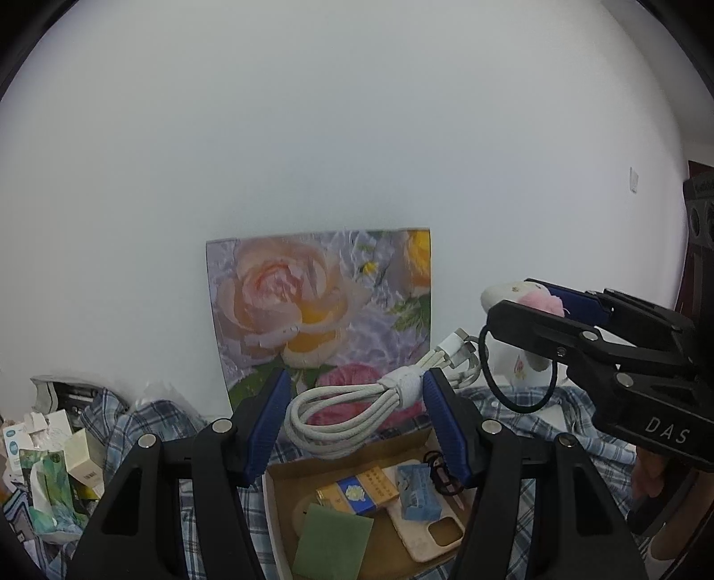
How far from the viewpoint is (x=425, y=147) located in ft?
1.11

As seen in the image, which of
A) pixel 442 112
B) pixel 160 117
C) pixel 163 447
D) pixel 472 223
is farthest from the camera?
pixel 472 223

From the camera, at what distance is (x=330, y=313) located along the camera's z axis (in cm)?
34.4

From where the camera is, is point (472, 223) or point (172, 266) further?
point (472, 223)

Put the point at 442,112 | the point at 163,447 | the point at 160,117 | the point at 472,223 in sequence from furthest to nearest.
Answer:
the point at 472,223 → the point at 442,112 → the point at 160,117 → the point at 163,447

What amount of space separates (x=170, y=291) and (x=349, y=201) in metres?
0.27

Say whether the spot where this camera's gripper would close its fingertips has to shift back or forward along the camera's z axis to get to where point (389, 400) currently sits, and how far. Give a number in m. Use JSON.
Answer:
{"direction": "back", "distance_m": 0.019}

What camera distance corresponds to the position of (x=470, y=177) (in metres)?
0.37

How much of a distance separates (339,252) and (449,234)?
179 millimetres

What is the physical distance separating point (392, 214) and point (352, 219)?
5.6cm

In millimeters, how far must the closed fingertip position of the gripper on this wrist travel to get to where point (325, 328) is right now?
219

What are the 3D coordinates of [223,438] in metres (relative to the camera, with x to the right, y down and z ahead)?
(-0.039, 0.041, 0.067)

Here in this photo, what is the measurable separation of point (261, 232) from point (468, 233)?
1.018ft

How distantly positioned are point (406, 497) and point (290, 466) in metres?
0.14

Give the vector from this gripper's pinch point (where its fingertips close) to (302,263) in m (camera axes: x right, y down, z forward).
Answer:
(-0.066, -0.080, 0.196)

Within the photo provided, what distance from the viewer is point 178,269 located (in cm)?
30.6

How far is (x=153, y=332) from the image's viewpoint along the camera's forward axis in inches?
12.58

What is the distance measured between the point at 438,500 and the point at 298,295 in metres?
0.31

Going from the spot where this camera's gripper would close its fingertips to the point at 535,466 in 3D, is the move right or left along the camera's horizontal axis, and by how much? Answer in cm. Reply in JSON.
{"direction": "right", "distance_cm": 5.3}

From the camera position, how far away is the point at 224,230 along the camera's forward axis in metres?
0.31

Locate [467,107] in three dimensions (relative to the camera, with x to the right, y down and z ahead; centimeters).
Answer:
(17.5, -30.6, 32.9)

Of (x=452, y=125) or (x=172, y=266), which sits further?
(x=452, y=125)

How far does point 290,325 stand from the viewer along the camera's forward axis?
338 millimetres

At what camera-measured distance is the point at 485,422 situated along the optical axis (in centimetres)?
7.5

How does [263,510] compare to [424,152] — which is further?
[424,152]

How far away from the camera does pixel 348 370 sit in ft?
1.19

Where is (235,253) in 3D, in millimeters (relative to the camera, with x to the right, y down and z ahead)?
(-149, -58, 310)
